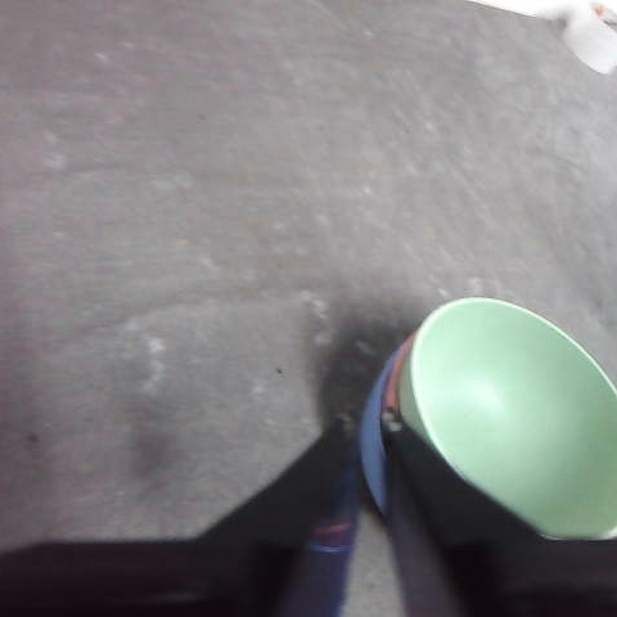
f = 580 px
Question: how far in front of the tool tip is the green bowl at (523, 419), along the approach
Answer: ~238 millimeters.

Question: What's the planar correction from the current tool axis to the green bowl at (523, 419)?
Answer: Right by 106 millimeters / down by 141 millimeters.

